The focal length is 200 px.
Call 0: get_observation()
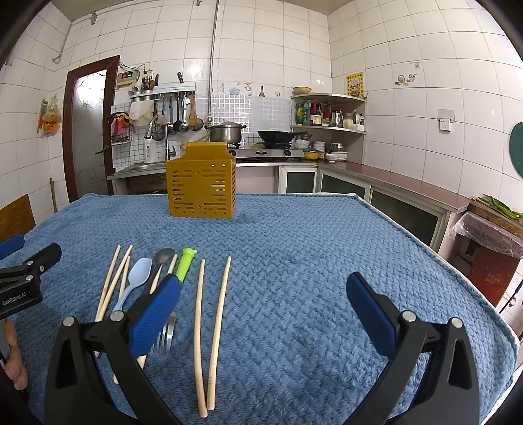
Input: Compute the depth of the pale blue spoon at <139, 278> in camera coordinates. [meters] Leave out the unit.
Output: 0.228
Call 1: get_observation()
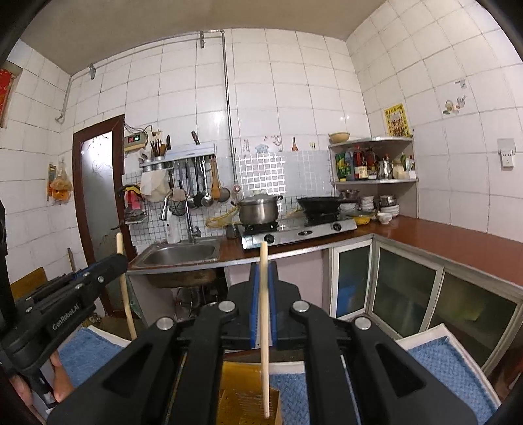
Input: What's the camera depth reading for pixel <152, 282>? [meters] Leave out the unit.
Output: 1.022
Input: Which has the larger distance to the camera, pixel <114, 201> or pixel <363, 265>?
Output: pixel <114, 201>
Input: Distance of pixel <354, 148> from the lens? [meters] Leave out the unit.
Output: 1.477
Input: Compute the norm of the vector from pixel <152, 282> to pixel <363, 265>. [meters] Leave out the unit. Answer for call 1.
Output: 1.309
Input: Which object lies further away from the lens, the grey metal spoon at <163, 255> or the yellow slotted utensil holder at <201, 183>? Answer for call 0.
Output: yellow slotted utensil holder
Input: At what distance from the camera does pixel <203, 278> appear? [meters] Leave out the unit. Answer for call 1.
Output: 1.069
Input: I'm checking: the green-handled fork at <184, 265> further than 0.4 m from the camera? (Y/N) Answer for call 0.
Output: N
